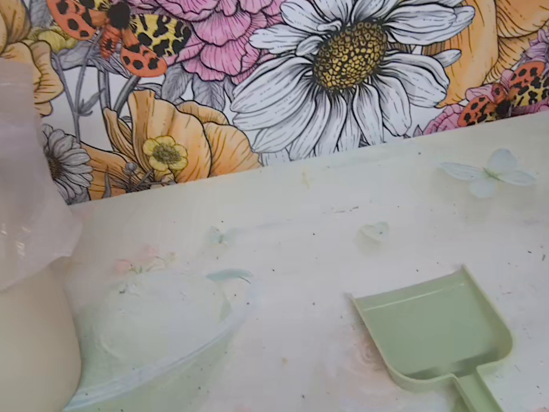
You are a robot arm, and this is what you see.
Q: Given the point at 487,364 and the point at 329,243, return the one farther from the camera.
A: The point at 329,243 is farther.
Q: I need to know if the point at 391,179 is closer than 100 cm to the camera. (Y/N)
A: Y
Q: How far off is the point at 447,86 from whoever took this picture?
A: 60.6 cm, roughly.
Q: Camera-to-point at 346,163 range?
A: About 60.2 cm.
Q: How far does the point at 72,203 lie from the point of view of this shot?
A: The point at 72,203 sits about 63.0 cm away.
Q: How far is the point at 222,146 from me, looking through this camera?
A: Estimated at 60.7 cm.
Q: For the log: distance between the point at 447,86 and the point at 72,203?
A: approx 59.0 cm
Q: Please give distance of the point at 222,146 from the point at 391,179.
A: roughly 25.0 cm
